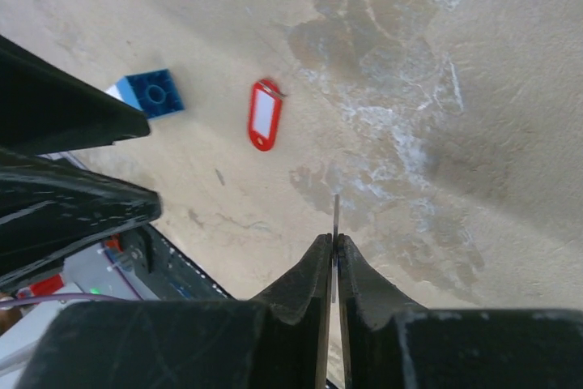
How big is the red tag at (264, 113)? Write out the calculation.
Physical size ≈ 4.6 cm
Opposite edges: (261, 150), (268, 80)
Size in the image = √((268 - 261)² + (150 - 80)²) = 70 px
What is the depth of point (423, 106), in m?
0.160
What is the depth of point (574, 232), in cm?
14.5
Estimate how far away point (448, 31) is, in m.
0.141
